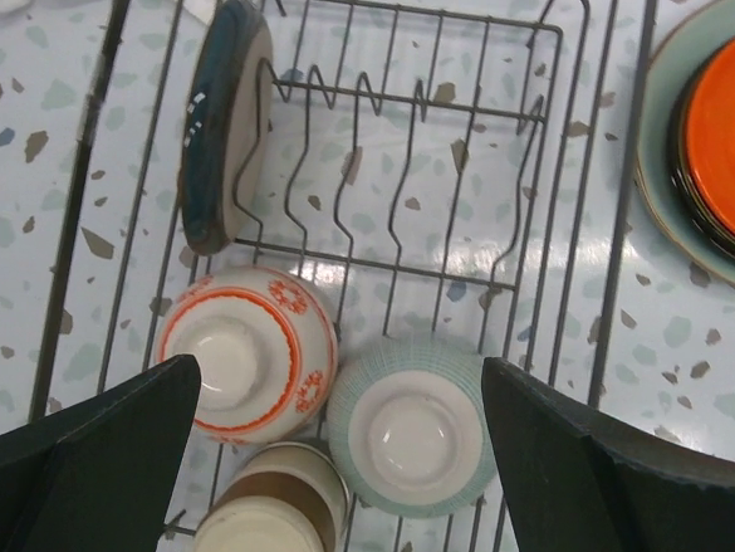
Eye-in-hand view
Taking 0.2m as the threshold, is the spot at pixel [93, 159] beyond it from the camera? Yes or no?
Yes
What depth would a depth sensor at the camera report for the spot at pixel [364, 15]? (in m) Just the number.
0.349
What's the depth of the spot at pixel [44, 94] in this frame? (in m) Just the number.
0.365
